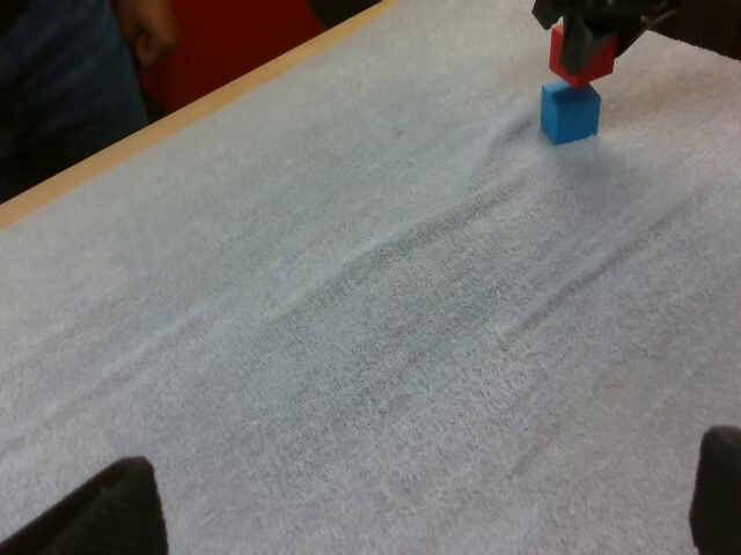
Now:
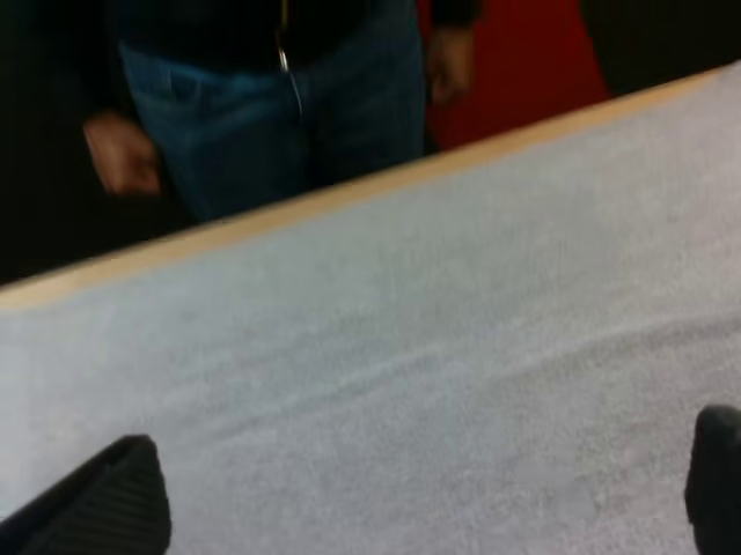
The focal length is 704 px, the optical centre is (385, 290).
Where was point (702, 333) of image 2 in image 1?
[443, 228]
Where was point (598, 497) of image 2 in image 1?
[381, 404]
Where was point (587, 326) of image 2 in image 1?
[342, 249]
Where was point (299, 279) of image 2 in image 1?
[31, 280]
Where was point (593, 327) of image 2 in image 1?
[347, 249]
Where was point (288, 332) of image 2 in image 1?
[32, 339]
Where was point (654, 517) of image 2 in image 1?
[434, 405]
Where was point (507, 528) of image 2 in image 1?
[304, 462]
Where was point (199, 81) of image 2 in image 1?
out of view
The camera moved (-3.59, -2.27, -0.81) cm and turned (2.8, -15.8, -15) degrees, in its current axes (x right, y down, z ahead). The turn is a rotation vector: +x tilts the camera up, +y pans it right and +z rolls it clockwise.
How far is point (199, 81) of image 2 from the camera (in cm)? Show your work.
Match in image 1: out of view, so can't triangulate
Depth ≈ 76.6 cm
